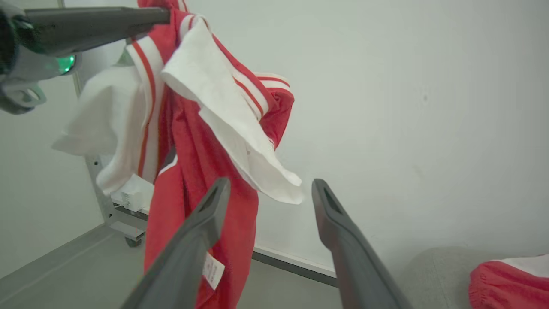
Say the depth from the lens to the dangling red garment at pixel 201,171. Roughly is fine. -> Looking through the camera, the dangling red garment at pixel 201,171 is about 16 cm away.
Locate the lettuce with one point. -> No lettuce in view, so I can't say.
